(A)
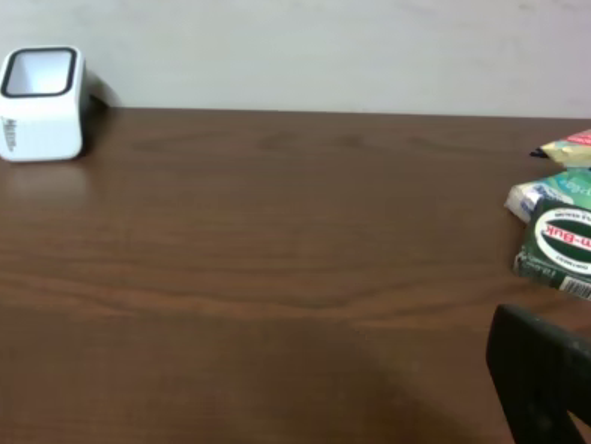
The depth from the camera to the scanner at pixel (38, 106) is 468 millimetres.
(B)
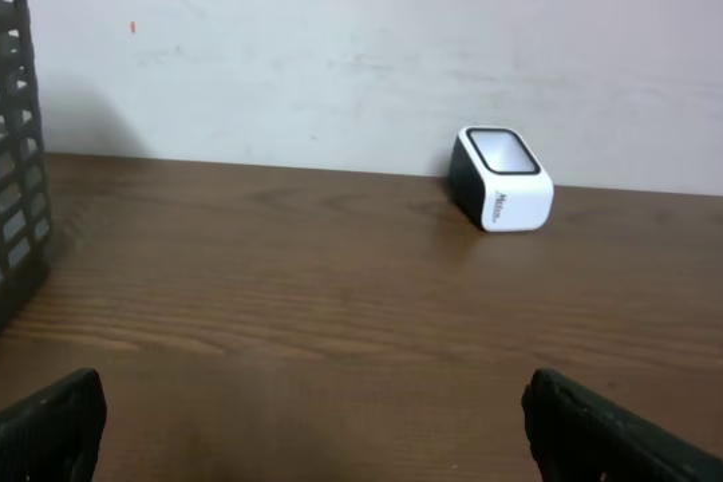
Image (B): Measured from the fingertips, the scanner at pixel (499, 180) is 444 millimetres away.
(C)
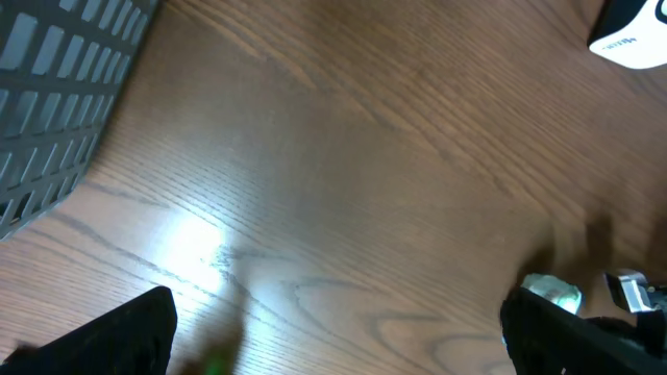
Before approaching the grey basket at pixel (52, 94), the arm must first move 169 millimetres left and 35 millimetres up.
